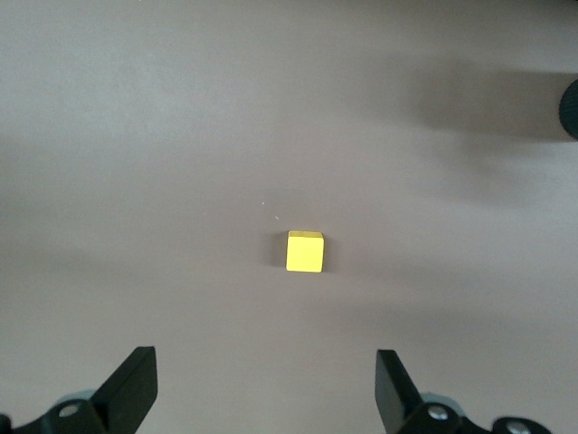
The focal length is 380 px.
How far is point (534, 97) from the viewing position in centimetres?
53.7

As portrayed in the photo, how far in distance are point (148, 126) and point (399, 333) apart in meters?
0.502

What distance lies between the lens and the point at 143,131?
1.816 feet

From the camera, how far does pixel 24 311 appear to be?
23.49 inches

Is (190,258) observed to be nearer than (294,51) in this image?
No

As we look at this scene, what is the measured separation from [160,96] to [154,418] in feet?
1.706

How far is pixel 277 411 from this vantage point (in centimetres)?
61.5

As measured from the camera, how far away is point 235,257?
57.8cm

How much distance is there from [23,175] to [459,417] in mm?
656

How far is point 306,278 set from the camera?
58.2 centimetres

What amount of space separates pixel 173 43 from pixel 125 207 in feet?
0.821

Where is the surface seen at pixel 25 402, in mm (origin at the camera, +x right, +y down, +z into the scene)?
(-439, 310, 619)

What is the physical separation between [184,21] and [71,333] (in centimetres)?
51.2

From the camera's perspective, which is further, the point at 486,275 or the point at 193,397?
the point at 193,397

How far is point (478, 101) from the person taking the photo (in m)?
0.539

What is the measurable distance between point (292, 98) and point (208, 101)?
12.2 cm

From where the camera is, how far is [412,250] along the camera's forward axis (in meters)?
0.572

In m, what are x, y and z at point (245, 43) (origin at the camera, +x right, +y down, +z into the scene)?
(-0.061, -0.246, 0.534)

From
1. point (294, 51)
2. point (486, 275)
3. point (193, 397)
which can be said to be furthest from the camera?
point (193, 397)

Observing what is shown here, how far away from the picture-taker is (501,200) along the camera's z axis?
0.559 metres

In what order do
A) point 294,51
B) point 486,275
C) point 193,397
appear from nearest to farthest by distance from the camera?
point 294,51, point 486,275, point 193,397

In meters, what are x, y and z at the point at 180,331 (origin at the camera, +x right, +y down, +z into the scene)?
(-0.174, 0.183, 0.597)
